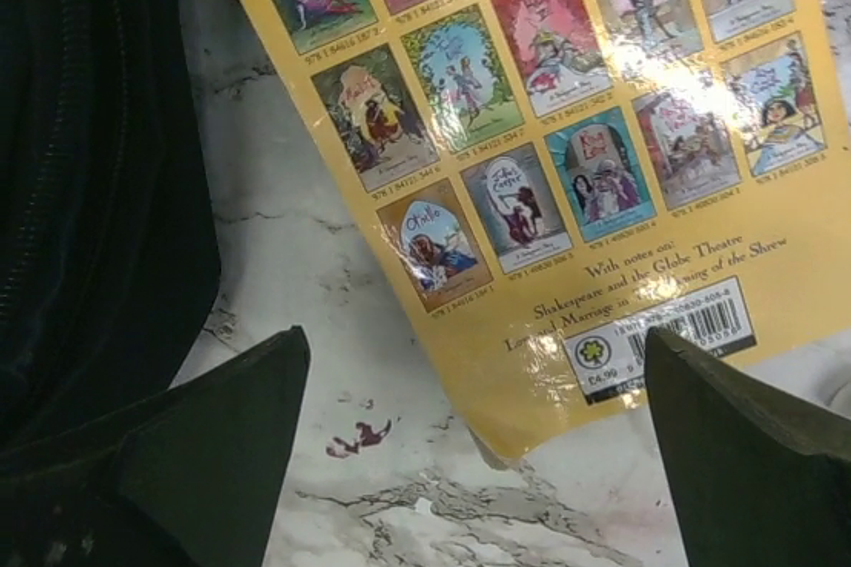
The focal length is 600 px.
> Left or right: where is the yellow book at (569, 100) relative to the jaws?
Right for the yellow book.
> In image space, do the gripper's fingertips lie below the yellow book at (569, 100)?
Yes.
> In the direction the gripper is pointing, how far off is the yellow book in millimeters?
Roughly 48mm ahead of the tips.
